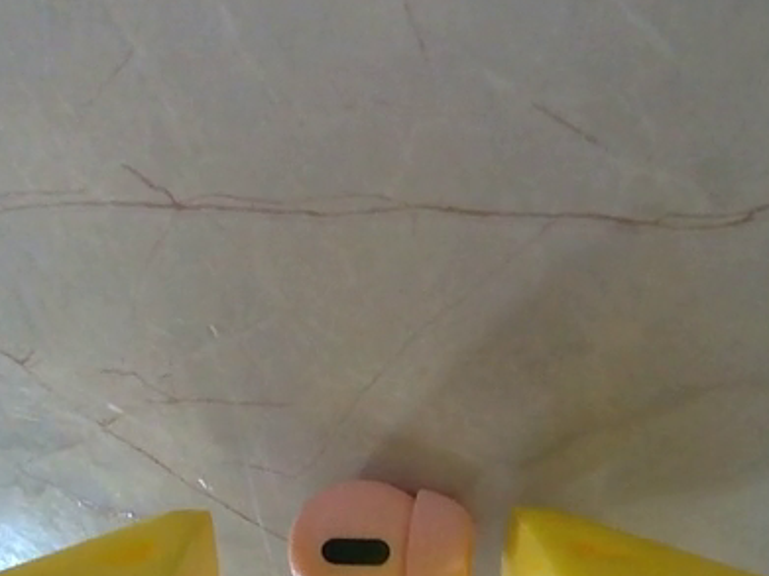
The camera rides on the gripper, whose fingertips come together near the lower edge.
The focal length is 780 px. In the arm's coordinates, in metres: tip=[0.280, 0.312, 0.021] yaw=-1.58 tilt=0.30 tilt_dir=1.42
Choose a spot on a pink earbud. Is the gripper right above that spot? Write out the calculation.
Pink earbud: pixel (374, 549)
Spot straight below the gripper: (357, 549)
Gap right in the image ~ 0.002 m
Gap up in the image ~ 0.002 m
Image right, in the arm's axes = (cos(yaw), sin(yaw)) = (cos(-1.58), sin(-1.58)) = (-0.009, -1.000)
Image up, in the arm's axes = (-sin(yaw), cos(yaw)) = (1.000, -0.009)
Move = gap right * image right + gap up * image up = 0.002 * (-0.009, -1.000) + 0.002 * (1.000, -0.009) = (0.002, -0.002) m
Target = tip + move = (0.280, 0.312) + (0.002, -0.002) = (0.282, 0.310) m
Distance to move = sqrt(0.002**2 + (-0.002)**2) = 0.003 m
Lined up (within 0.02 m)? 0.003 < 0.02, so yes
